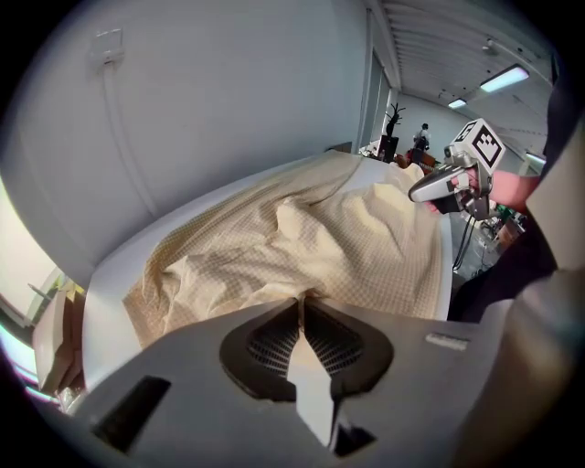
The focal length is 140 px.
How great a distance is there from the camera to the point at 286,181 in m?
0.39

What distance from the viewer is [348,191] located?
1.144 ft

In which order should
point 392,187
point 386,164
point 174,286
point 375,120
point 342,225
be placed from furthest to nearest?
point 375,120 → point 386,164 → point 392,187 → point 342,225 → point 174,286

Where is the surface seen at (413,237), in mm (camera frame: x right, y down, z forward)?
(234, 11, 224)

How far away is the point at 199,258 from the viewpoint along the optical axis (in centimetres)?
17.1

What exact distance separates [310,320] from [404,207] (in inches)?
13.57

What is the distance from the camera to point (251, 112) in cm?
40.0

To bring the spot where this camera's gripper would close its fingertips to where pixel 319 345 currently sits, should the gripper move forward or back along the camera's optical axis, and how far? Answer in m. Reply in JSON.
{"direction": "back", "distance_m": 0.024}

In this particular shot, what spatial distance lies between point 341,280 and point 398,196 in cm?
29.9

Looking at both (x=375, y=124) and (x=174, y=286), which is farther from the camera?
(x=375, y=124)

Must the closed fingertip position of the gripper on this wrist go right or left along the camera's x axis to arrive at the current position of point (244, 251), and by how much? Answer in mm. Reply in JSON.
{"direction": "left", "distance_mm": 85}

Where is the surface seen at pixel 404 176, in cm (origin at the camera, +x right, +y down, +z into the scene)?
(41.4, -20.9, 42.3)

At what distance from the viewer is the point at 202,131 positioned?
0.32 meters

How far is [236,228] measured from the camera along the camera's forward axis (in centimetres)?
22.4

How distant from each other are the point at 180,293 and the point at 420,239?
398 mm

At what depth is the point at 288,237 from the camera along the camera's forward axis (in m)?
0.22

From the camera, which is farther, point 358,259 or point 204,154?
point 204,154

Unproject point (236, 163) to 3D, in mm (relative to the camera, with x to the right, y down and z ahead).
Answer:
(-221, -257, 461)

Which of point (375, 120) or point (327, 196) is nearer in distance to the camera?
point (327, 196)

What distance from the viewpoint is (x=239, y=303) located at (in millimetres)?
144

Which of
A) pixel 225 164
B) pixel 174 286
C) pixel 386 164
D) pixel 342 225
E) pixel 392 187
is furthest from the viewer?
pixel 386 164

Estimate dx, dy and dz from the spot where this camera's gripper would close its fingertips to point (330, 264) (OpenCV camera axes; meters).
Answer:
(0.039, -0.010, 0.068)

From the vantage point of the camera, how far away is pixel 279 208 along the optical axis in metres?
0.24

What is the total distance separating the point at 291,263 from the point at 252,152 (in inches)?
19.58

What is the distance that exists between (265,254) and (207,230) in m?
0.14

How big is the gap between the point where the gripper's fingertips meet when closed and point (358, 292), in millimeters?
76
